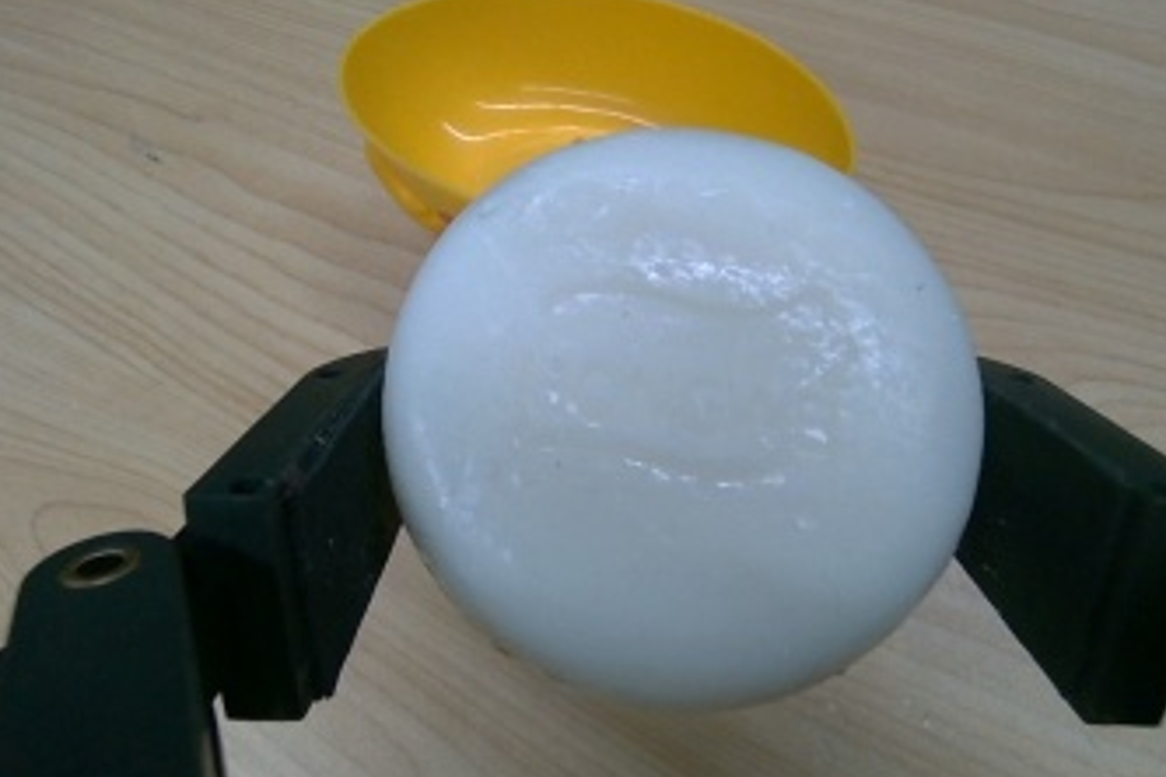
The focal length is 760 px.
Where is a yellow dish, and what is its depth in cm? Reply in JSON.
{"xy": [502, 71], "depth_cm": 20.8}
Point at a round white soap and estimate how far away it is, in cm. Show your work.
Position in the image: (688, 404)
Edges: (386, 418), (978, 418)
Size in the image = 978 − 386 = 592 px
True size ≈ 6.0 cm
Distance from the camera = focal length × true size / size in the image = 760 × 6.0 / 592 = 7.7 cm
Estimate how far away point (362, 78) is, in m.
0.19
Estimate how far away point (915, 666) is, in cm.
16.8
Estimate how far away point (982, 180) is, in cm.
22.9
